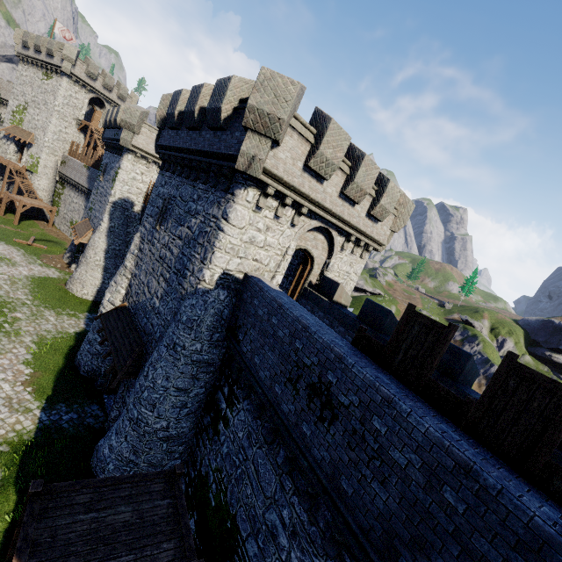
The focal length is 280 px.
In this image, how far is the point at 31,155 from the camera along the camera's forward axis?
3953cm

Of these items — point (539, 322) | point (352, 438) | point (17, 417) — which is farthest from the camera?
point (539, 322)

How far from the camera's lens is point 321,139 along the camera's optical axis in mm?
10328

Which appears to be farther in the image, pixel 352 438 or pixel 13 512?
pixel 13 512

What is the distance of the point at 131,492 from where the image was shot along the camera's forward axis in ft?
28.3

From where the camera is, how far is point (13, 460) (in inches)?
434

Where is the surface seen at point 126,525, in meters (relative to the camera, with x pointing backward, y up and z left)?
(-7.77, -6.76, 4.26)

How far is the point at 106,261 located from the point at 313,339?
2519 cm

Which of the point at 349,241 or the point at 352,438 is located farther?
the point at 349,241

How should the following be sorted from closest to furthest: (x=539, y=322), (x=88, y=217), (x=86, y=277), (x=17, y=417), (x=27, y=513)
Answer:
(x=27, y=513)
(x=17, y=417)
(x=86, y=277)
(x=88, y=217)
(x=539, y=322)

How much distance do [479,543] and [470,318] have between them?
222 ft

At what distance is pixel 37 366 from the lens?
53.1ft

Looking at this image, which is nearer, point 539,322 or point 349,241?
point 349,241

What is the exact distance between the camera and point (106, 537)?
7332mm

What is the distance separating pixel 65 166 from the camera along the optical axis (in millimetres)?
40125

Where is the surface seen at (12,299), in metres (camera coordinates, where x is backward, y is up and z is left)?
(-21.09, -1.42, 20.14)

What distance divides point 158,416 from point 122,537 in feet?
12.5

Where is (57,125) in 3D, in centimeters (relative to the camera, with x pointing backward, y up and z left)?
(-3884, 2155, 3089)

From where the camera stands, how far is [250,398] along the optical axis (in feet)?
32.7

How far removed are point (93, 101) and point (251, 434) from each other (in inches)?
2114

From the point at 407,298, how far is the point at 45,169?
7241 cm

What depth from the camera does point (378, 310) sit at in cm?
1113

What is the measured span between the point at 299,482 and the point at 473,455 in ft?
15.0
